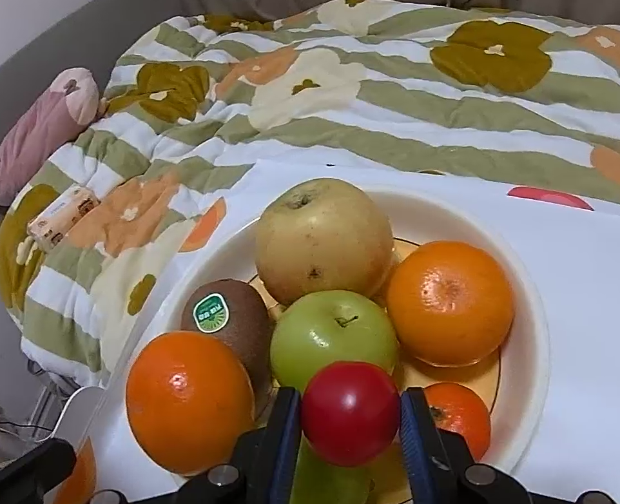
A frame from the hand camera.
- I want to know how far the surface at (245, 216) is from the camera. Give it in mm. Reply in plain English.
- The camera is separated from the surface at (245, 216) by 301mm.
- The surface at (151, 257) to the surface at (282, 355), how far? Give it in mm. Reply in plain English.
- In the real scene, the surface at (151, 257) and the surface at (282, 355) are separated by 521mm, point to point.
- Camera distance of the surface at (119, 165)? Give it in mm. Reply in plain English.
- The surface at (119, 165) sits 784mm from the camera.
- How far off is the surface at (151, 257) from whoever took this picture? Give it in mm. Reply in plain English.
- Looking through the camera, the surface at (151, 257) is about 611mm away.
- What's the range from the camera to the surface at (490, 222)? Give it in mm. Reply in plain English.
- Measured from the camera, the surface at (490, 222) is 232mm away.
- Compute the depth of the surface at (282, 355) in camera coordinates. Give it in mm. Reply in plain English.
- The surface at (282, 355) lies at roughly 155mm from the camera.
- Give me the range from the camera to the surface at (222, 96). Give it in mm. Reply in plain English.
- The estimated depth of the surface at (222, 96) from the camera is 854mm.
